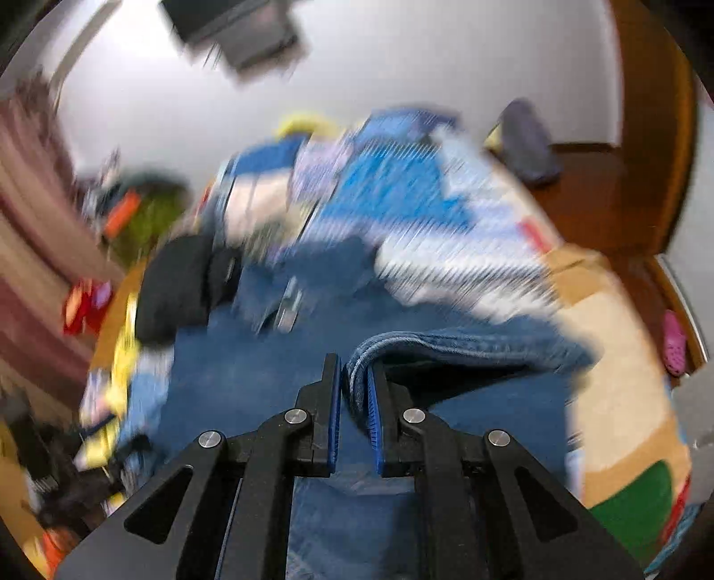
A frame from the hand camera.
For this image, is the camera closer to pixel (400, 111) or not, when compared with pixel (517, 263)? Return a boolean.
False
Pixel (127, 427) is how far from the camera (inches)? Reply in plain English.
Somewhere near 14.4 inches.
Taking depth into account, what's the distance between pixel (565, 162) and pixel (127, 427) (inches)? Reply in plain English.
Around 84.8 inches, point to point.
